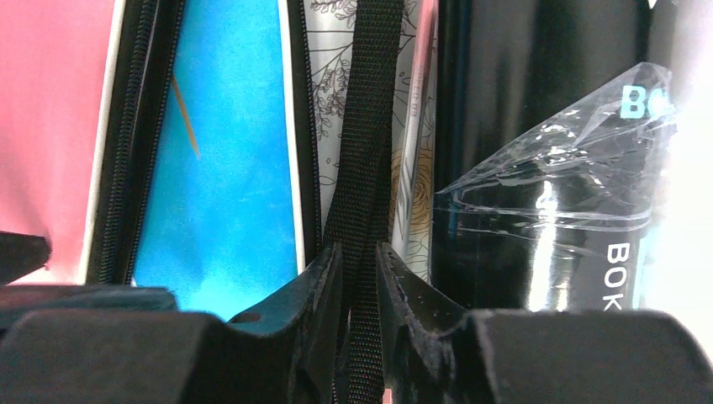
**Question:** Is a leftward sweep from the image centre the one that risks meeting the blue cover at (216, 248)?
**Answer:** Yes

**Question:** If you read the photo like a line of Hebrew text, does the blue cover at (216, 248) come after or before the middle?
**Answer:** After

